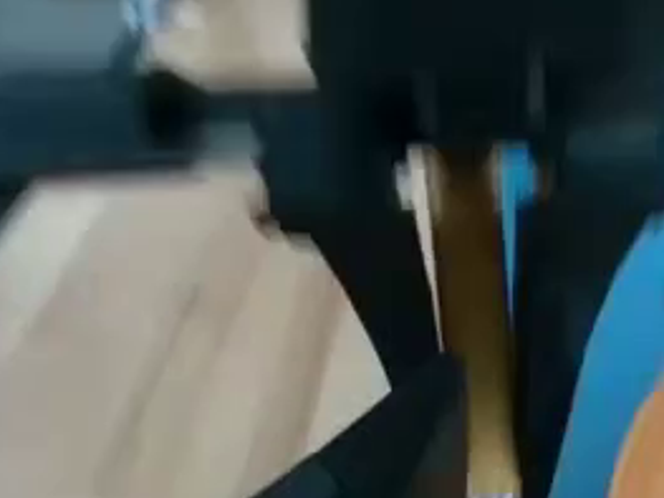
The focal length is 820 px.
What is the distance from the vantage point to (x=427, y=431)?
3.15 inches

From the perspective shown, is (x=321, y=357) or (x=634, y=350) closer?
(x=634, y=350)

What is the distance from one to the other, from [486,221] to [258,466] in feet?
0.626

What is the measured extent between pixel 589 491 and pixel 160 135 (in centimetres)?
19.8

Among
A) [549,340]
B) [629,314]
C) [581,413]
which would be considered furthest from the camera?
[629,314]

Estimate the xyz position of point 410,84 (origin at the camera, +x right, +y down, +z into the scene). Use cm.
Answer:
(1.3, -2.7, 13.6)

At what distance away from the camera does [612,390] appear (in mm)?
300

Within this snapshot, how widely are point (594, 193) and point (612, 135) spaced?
0.033 ft

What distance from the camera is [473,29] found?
0.128 m

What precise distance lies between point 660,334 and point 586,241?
0.207 meters

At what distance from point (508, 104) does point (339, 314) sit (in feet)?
0.756

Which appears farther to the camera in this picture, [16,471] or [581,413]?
[16,471]

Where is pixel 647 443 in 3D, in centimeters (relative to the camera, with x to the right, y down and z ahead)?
(10.1, 6.3, 24.9)

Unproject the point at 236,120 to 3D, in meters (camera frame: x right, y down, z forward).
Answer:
(-0.016, -0.022, 0.146)

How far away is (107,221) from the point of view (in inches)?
16.96

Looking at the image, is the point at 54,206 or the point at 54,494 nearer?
the point at 54,494

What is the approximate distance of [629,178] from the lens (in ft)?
0.421

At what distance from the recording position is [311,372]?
0.336m

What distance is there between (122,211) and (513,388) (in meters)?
0.319

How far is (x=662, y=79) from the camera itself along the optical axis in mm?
129

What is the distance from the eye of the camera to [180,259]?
1.315 feet

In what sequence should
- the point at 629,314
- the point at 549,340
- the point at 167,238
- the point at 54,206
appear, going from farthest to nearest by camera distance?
the point at 54,206, the point at 167,238, the point at 629,314, the point at 549,340

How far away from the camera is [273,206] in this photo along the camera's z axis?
0.493 feet
